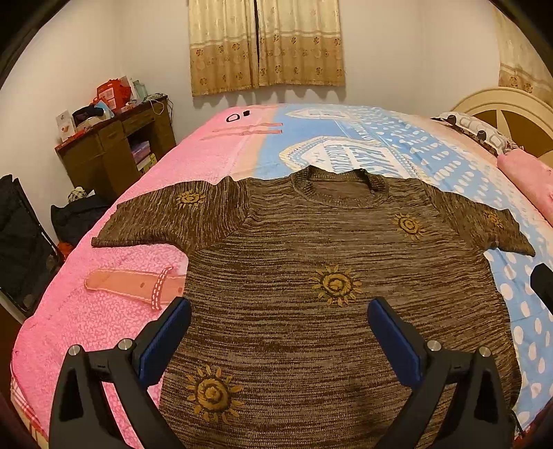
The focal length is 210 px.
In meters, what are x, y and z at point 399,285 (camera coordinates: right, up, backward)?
(0.135, -0.053, -0.207)

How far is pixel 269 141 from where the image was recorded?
0.556 meters

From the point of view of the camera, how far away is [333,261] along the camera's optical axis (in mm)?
241

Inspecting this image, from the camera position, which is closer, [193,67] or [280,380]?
[280,380]

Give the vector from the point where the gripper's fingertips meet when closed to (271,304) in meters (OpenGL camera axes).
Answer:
(-0.007, -0.030, -0.073)

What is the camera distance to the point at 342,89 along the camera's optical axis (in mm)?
1672

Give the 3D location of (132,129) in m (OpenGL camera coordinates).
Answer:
(-1.190, 0.892, -1.257)

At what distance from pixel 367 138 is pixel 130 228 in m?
0.672

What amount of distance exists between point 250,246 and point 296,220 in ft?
0.261

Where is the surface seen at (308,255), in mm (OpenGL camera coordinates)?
(35, -20, -249)

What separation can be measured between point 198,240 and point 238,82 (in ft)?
6.553

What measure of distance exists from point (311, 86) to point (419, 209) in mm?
1991

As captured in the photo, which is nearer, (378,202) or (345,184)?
(378,202)

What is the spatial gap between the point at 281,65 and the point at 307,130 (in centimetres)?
150.5

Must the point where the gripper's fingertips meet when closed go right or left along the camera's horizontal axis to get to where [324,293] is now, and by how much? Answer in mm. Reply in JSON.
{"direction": "right", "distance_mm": 47}

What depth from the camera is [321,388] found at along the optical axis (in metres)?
0.141

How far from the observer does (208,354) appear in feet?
0.544

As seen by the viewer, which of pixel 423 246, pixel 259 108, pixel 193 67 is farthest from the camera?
pixel 193 67

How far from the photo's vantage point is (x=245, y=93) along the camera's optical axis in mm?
1731

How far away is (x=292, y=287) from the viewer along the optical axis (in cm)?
21.6

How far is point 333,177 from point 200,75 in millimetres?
2025

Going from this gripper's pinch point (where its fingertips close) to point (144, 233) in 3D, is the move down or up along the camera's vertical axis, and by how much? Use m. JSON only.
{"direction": "up", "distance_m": 0.042}

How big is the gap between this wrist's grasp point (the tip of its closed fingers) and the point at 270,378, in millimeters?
85

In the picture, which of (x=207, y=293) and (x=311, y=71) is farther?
(x=311, y=71)

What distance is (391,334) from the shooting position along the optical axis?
0.254ft

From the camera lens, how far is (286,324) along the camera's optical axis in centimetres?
18.7

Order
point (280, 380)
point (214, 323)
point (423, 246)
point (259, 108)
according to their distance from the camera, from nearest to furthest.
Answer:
point (280, 380)
point (214, 323)
point (423, 246)
point (259, 108)
